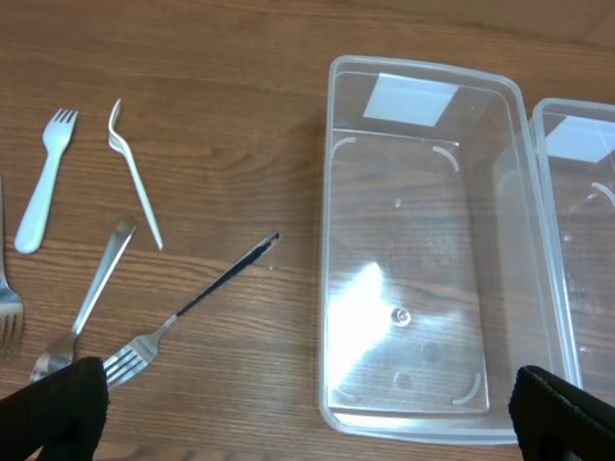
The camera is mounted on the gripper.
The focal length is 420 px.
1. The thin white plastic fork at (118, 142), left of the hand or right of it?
left
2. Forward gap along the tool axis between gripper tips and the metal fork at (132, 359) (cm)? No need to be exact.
approximately 19 cm
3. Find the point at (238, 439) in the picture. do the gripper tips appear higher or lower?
higher
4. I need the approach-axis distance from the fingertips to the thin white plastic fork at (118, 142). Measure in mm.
approximately 347 mm
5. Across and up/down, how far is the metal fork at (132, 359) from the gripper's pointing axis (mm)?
left by 151 mm and down by 178 mm
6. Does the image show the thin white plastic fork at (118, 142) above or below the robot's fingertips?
above
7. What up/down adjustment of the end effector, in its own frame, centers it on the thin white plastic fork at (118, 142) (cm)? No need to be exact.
down by 3 cm
